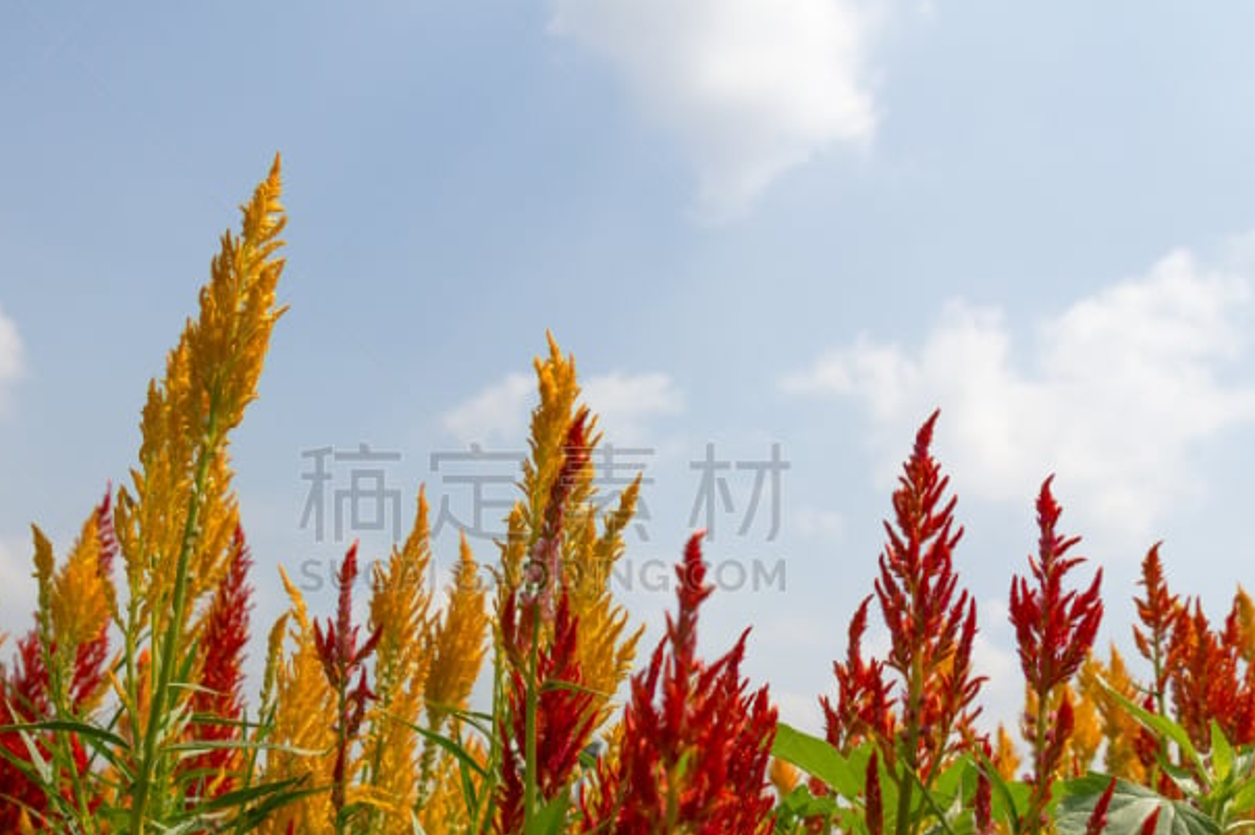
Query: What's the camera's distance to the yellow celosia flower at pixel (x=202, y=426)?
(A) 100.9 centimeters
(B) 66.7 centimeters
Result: (B)
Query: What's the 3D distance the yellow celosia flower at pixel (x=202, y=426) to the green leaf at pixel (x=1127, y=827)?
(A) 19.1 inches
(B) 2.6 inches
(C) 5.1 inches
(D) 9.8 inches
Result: (A)
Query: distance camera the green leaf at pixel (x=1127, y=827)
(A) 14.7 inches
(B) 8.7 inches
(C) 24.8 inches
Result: (C)
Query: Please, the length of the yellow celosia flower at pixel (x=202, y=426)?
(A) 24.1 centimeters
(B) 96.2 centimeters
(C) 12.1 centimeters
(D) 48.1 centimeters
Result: (A)
